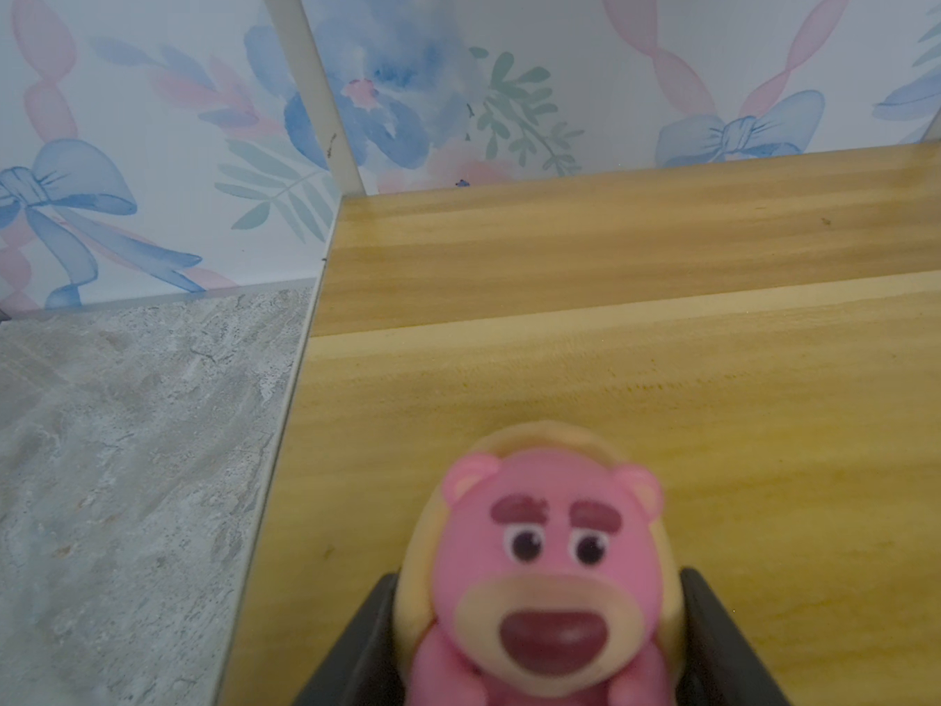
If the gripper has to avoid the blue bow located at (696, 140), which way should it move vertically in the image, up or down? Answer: Down
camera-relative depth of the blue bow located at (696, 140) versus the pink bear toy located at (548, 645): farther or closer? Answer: Farther
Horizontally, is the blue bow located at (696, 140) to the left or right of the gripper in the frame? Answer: Right
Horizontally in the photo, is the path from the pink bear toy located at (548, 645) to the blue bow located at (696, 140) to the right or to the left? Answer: Right
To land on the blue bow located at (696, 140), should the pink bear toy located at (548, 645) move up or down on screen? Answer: Up
